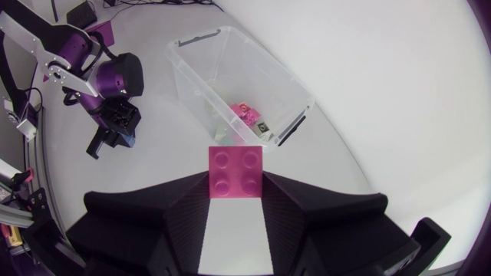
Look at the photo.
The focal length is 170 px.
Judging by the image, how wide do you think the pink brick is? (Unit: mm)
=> My estimate is 30 mm.
